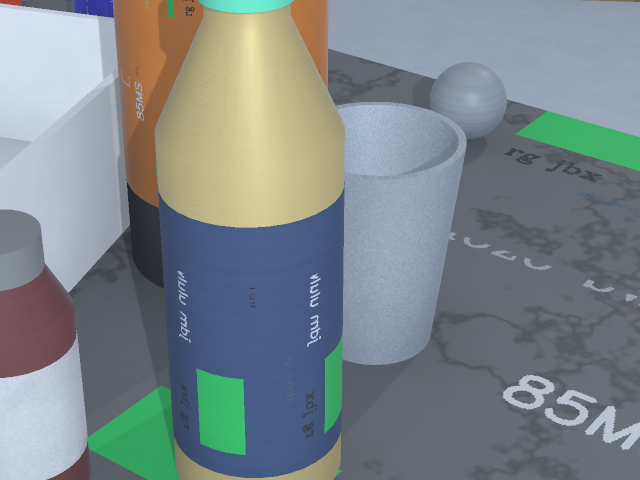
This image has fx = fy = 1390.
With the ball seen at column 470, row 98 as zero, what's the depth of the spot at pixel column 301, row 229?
-10.9 inches
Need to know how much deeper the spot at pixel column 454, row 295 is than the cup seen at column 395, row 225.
3.3 inches
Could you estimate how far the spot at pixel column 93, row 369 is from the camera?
21.6 inches
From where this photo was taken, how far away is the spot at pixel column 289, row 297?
17.1 inches
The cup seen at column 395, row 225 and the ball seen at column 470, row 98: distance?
8.2 inches
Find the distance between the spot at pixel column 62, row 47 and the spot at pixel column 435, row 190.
10.0 inches
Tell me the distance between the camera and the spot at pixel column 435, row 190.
20.1 inches
